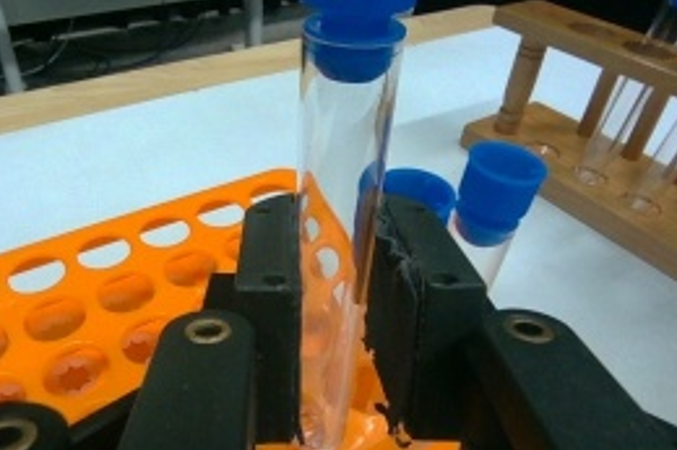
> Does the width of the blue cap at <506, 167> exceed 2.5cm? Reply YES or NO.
NO
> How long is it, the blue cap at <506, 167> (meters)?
0.02m end to end.
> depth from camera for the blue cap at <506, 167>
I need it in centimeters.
Around 12cm.
